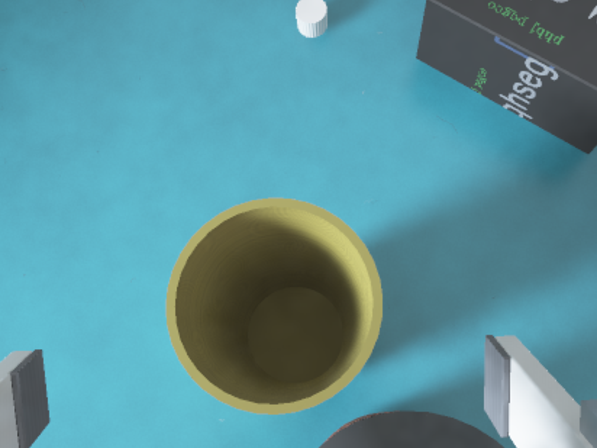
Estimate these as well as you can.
State whether the cap appears left or right of the gripper.
=> Right.
How far is the box at (549, 48) laterally from where the fingertips are?
=> Right: 10.6 centimeters.
In the tool frame, what's the up-or-down component of the offset to the cap from the tool axis?
=> Up: 9.9 centimeters.
Which side of the fingers is pixel (48, 429) on, and how far over?
=> Left: 10.3 centimeters.
Pixel (262, 139) right of the gripper? (Y/N)
=> N.
Tell me whether the jaws would still fall short of the cup once pushed 30 centimeters along their axis. (Y/N)
=> N.
For a student exercise: find the displacement, in the gripper frame, from the fingertips to pixel (461, 173).
=> Right: 8.1 centimeters, up: 2.8 centimeters, forward: 17.8 centimeters.
In camera terms, does the TCP go up or down to point at the box at (549, 48)?
=> Up.
